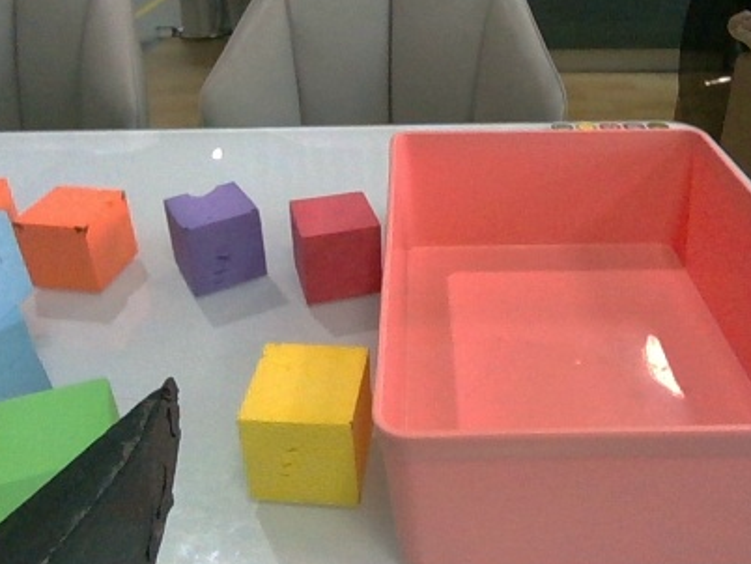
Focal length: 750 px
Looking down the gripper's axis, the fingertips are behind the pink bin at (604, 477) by 150 mm.
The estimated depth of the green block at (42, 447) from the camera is 358 mm.
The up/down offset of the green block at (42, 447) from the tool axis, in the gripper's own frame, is 200 mm down.
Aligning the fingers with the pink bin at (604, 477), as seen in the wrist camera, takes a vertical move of 184 mm down.
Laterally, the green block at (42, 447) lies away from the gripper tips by 181 mm to the left.
